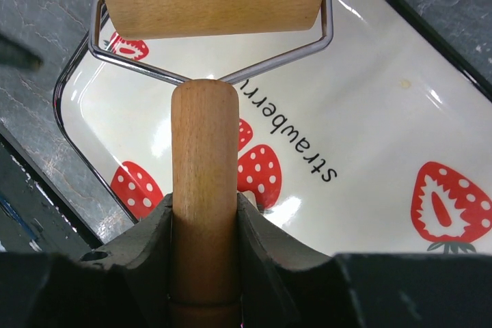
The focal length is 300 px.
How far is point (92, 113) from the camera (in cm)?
29.2
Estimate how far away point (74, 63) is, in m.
0.28
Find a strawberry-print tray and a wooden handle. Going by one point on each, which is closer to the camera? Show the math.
Strawberry-print tray: at (370, 140), depth ≈ 20.9 cm
Wooden handle: at (204, 279), depth ≈ 10.5 cm
Compare the depths: 10.5 < 20.9
Closer to the camera: wooden handle
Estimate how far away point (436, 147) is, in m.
0.20
